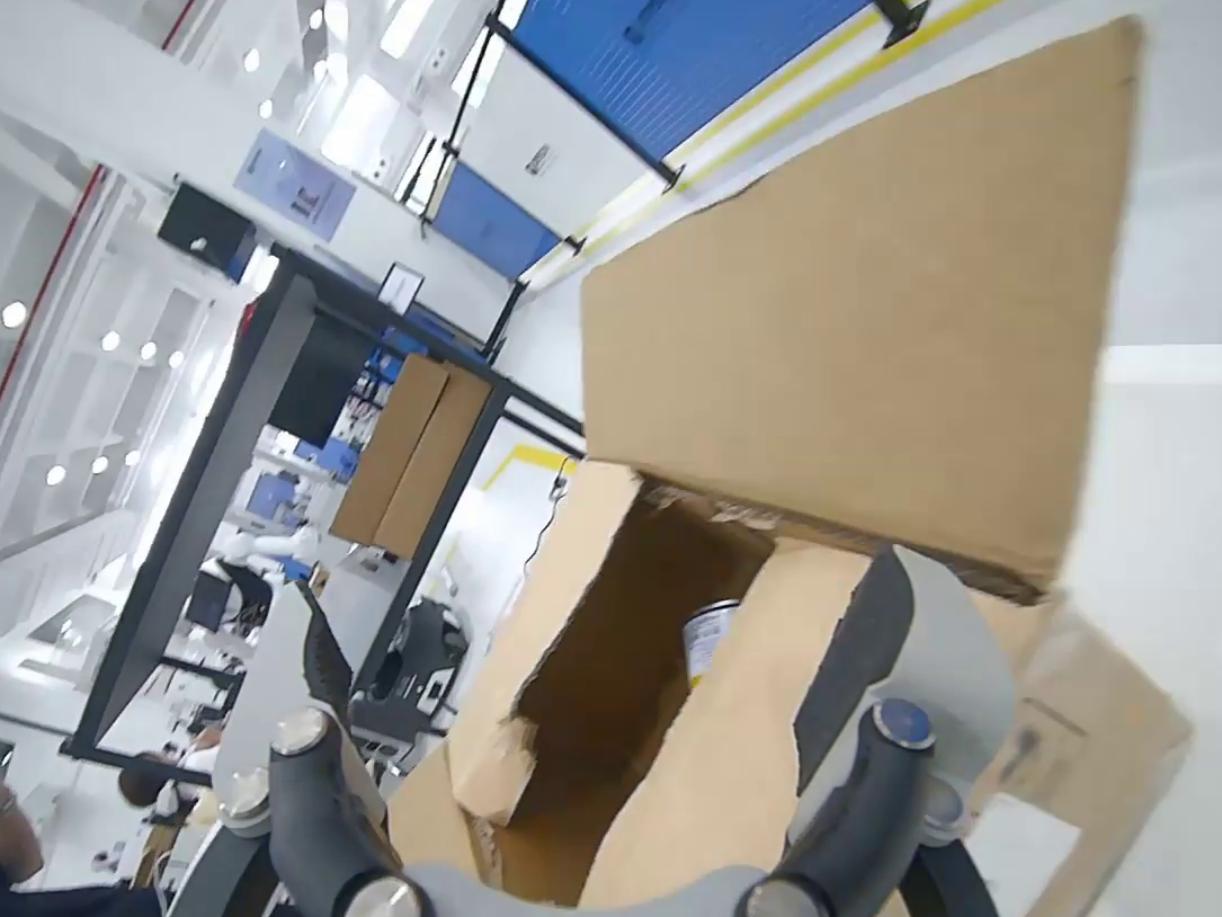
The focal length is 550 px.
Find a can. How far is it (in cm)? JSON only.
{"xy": [698, 626], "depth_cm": 33.1}
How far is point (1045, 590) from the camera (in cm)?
13.1
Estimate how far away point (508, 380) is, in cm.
81.2
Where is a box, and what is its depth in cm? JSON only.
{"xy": [428, 416], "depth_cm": 78.4}
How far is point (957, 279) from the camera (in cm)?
14.4
